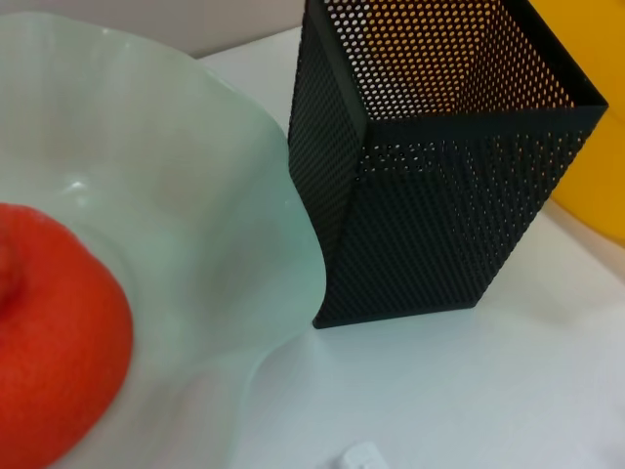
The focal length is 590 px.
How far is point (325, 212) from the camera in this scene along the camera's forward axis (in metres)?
0.196

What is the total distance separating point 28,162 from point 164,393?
12.1cm

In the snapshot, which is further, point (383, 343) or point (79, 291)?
point (383, 343)

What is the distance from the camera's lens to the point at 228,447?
15.3 cm

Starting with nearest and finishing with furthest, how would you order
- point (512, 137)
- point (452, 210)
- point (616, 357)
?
point (512, 137) < point (452, 210) < point (616, 357)

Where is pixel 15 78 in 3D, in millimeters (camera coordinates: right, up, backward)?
(-117, 64, -241)

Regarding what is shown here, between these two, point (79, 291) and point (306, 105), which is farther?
point (306, 105)

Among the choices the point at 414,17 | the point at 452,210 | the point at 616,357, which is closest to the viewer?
the point at 452,210

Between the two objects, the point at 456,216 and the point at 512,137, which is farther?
the point at 456,216

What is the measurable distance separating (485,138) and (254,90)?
179 millimetres

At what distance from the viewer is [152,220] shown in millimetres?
248

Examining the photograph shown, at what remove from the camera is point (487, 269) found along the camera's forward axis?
0.740ft

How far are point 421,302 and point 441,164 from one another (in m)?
0.082

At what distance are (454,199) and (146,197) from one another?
0.131 m

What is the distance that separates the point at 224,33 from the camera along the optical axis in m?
0.331

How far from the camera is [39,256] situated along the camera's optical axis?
180 millimetres

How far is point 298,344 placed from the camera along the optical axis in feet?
0.758

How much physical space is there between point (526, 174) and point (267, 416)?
0.120 m

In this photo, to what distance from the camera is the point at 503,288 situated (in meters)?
0.260

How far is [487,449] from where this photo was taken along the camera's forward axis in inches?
8.46

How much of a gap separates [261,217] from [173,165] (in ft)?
0.182

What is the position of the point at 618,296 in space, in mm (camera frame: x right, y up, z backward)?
(138, -26, -265)

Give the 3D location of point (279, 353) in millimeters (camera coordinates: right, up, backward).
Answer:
(-10, -45, -228)
